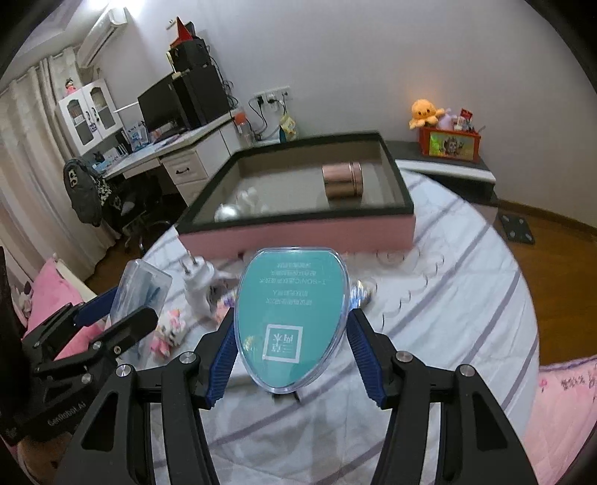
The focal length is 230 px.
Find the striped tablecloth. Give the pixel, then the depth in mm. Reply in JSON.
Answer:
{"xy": [448, 310], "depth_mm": 168}

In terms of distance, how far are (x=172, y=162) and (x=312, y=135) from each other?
85.6cm

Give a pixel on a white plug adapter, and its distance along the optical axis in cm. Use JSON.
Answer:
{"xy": [198, 284], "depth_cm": 20.7}

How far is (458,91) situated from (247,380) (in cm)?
146.0

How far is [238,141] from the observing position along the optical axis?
1.306m

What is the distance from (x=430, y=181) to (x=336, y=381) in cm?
31.0

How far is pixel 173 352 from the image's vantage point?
0.664 feet

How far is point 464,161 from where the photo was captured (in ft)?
2.799

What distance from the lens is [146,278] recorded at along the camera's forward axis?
0.446 feet

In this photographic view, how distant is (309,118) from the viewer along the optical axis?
1212mm

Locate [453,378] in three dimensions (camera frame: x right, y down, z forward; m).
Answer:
(0.058, 0.044, 0.059)

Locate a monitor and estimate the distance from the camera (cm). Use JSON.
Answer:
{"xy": [164, 105], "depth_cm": 118.0}

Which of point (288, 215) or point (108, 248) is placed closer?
point (288, 215)

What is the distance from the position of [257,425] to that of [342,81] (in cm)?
139.8

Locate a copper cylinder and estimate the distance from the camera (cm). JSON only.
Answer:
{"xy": [343, 181], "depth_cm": 28.2}

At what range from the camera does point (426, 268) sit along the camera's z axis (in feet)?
0.665

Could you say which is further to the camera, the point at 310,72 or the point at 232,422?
the point at 310,72

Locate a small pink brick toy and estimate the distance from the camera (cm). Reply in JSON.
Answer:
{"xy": [168, 328], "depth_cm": 21.7}

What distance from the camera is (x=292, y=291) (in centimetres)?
9.5

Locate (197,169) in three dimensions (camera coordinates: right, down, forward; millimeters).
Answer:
(-516, -462, 1097)

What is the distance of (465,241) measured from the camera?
0.684 ft

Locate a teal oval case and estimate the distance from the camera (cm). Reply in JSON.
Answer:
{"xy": [291, 317], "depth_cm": 8.9}
